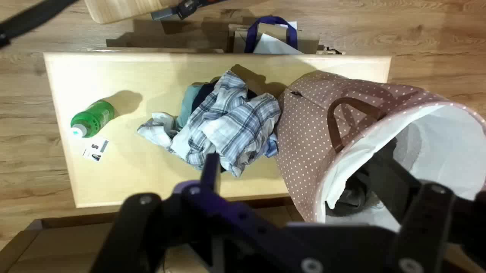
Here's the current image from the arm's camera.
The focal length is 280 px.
Operator: Starting from the middle of the photo, should the arm slide right or left to avoid the green bottle seen at (90, 120)?
a: right b: left
Robot: a
Operator: To hide the part of the bag seen at (346, 114), which half of the photo should you cover, the right or left?
a: right b: left
Robot: a
